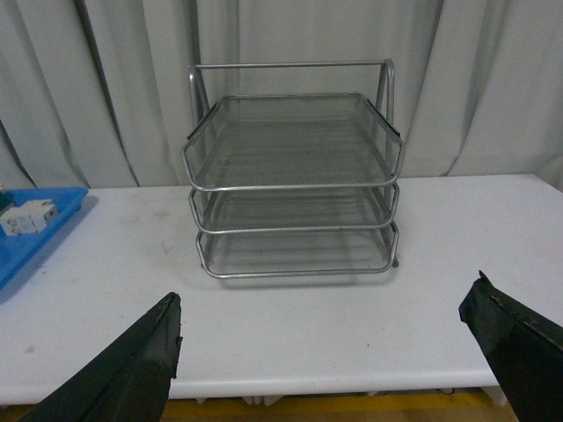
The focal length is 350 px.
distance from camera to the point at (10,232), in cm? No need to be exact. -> roughly 62 centimetres
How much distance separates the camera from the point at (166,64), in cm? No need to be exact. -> roughly 61 centimetres
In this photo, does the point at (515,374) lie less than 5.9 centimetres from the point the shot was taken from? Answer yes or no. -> no
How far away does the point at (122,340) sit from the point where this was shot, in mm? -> roughly 78 millimetres
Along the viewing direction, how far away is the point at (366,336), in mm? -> roughly 417 millimetres
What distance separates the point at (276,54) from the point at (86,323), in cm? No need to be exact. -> roughly 53 centimetres
